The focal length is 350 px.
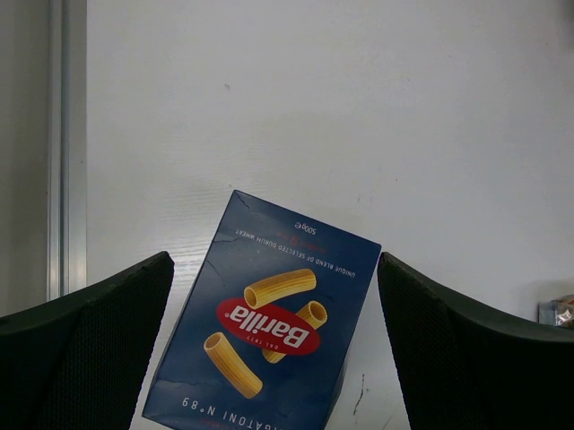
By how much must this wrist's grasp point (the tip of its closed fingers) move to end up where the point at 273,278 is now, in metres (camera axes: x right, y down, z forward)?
(-0.005, 0.033, 0.142)

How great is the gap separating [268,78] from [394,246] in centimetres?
23.8

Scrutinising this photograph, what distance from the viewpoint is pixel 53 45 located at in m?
0.39

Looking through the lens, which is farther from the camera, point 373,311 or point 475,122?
point 475,122

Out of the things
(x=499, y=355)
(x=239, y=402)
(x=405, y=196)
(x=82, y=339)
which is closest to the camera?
(x=499, y=355)

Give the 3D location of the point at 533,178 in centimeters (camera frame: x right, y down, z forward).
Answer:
(29.0, -4.7, 41.1)

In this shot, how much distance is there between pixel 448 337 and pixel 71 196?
390 millimetres

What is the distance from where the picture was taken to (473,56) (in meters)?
0.43

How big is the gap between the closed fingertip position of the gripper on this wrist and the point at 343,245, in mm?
161

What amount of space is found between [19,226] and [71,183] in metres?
0.06

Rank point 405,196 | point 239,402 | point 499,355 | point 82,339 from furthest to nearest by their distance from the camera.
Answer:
point 405,196
point 239,402
point 82,339
point 499,355

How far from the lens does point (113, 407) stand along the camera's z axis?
3.87 inches

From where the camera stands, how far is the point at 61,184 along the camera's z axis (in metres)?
0.37

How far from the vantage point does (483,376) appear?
66mm

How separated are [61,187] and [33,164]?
39 millimetres

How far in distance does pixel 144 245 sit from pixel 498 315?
1.124 ft

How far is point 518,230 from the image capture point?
15.69 inches

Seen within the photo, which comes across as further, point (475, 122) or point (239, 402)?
point (475, 122)

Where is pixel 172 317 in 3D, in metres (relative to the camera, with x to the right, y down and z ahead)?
(-0.115, 0.100, 0.352)

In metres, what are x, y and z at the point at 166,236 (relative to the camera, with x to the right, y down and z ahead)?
(-0.125, 0.018, 0.366)

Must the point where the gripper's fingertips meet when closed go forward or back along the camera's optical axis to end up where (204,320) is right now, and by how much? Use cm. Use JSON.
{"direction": "forward", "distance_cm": 13.4}

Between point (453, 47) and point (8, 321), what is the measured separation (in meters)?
0.50

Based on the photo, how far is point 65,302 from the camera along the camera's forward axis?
9.2cm

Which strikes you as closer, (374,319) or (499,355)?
(499,355)

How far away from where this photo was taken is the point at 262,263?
29.3cm

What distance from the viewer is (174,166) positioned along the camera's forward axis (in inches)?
14.90

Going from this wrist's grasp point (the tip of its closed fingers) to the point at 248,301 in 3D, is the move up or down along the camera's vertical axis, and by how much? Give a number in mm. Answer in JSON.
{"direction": "down", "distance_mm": 51}
